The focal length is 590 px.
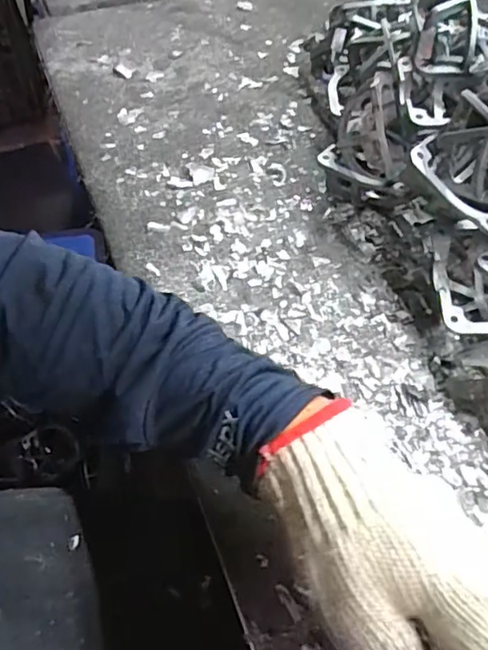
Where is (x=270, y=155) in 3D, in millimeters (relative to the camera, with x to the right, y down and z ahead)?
(24, -156, 540)

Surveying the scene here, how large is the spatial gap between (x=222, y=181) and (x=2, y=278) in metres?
0.265

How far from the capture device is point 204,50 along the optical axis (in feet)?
2.141

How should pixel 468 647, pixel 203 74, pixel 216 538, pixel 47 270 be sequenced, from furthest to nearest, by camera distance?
pixel 203 74 > pixel 216 538 > pixel 47 270 > pixel 468 647

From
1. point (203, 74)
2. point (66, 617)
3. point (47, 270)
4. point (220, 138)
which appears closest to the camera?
point (47, 270)

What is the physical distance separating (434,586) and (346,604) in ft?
0.115

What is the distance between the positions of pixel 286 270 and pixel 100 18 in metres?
0.440

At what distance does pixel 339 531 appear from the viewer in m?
0.253

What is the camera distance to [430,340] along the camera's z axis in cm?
42.1

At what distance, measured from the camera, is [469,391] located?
0.381 m

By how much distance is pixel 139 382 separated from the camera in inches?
11.31

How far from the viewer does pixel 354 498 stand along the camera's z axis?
0.258 meters

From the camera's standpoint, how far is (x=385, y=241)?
1.574 ft

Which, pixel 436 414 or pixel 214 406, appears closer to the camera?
pixel 214 406

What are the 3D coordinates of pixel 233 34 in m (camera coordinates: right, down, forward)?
(-0.013, -0.340, 0.678)

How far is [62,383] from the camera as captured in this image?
30.6 cm

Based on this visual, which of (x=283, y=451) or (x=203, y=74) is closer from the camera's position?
(x=283, y=451)

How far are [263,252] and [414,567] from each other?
279mm

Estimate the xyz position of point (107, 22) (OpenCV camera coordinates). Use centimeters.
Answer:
(-16.0, -35.5, 67.3)

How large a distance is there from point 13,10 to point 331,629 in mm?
1679

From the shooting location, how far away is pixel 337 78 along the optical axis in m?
0.554

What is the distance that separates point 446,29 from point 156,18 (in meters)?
0.330

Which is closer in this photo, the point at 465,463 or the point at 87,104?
the point at 465,463
